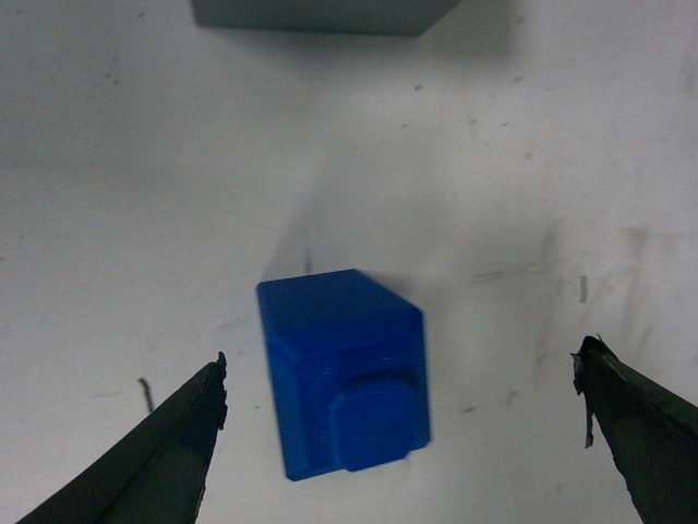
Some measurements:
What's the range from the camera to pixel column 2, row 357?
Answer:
15.6 cm
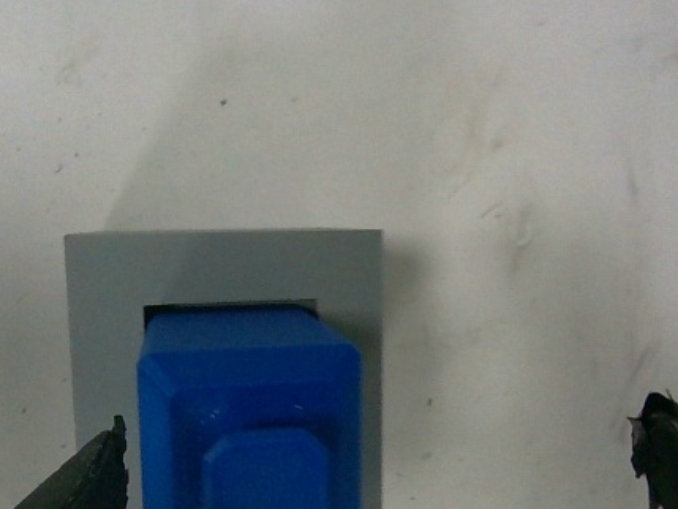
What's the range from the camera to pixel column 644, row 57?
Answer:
29.9 cm
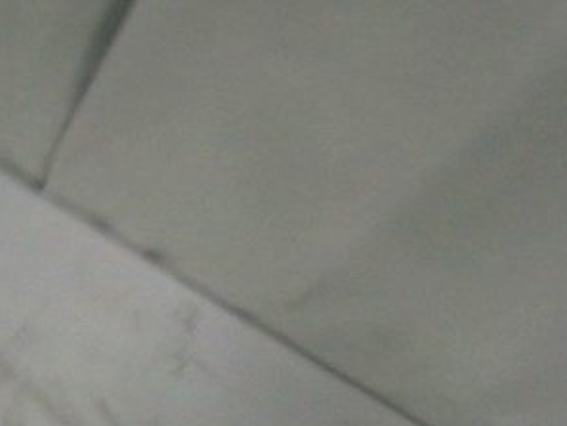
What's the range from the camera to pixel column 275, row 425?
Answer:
40.7 cm
